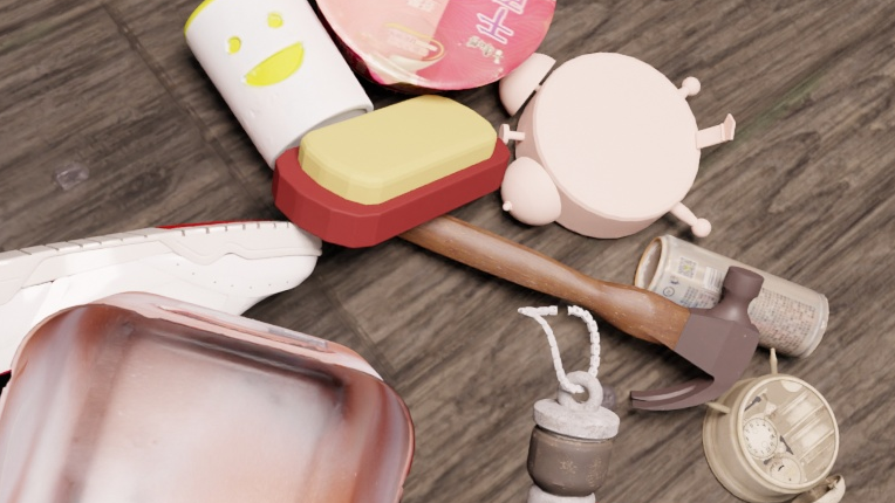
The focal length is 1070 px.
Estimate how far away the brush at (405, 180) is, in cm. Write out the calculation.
Opposite edges: (282, 213), (489, 122)
True size across the line of sight: about 14.7 cm
Size in pixels = sqrt((489 - 282)^2 + (213 - 122)^2) = 226 px
Depth = focal length * true size / size in pixels = 1070 * 14.7 / 226 = 69.6 cm
